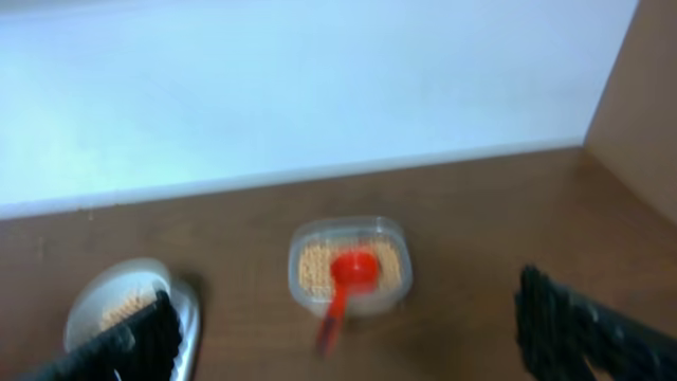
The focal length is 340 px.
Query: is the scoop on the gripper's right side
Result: yes
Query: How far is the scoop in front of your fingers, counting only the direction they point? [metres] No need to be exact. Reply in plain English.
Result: That'd be 0.28 m.
